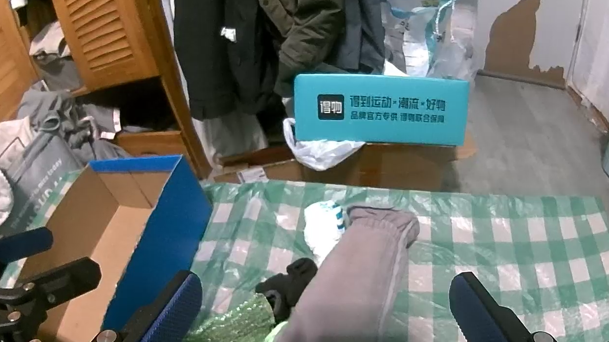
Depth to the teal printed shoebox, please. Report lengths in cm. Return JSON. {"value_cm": 55.5}
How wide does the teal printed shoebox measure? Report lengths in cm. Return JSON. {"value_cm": 13.2}
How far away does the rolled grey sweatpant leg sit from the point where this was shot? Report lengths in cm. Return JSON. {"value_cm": 28.0}
